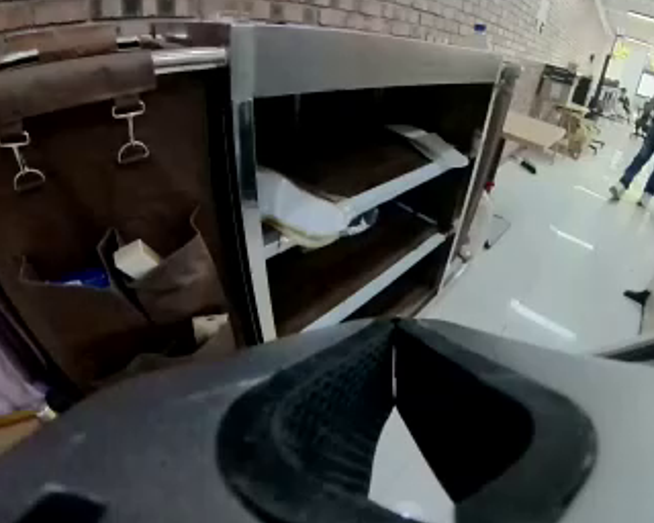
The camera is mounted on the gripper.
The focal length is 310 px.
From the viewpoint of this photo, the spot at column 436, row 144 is 79.0 cm away.
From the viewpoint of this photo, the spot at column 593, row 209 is 214.4 cm away.
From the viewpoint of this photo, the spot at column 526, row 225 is 191.6 cm away.
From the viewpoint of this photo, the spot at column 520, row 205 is 212.3 cm away.
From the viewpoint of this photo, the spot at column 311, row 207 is 52.4 cm away.
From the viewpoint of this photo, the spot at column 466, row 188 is 92.0 cm away.
